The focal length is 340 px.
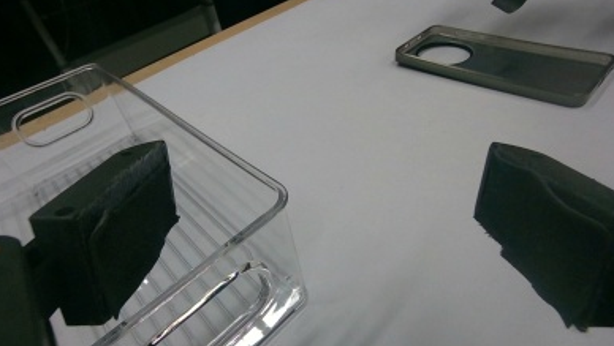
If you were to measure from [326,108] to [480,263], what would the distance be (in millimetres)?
185

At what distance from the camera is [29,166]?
273 mm

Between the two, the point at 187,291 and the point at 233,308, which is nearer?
the point at 187,291

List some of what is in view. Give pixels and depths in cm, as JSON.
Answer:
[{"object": "case", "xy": [511, 65], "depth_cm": 31.8}]

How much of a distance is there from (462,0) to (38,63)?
1.604m

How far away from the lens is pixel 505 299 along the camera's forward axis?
16.2 cm

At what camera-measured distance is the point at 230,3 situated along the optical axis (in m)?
2.307

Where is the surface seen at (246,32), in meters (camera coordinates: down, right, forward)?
(-0.209, -0.091, 0.504)

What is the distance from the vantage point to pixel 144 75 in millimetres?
492

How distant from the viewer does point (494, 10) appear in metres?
0.424

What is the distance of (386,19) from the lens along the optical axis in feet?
1.499

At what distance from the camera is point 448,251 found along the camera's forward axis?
0.185 metres

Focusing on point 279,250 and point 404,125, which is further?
point 404,125

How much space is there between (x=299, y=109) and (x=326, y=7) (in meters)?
0.300

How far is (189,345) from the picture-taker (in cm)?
14.3

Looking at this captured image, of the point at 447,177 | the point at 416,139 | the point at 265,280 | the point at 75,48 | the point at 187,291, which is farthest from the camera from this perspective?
the point at 75,48

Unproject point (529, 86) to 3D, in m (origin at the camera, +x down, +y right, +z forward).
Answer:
(-0.070, 0.180, 0.279)

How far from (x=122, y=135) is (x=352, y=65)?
0.239m
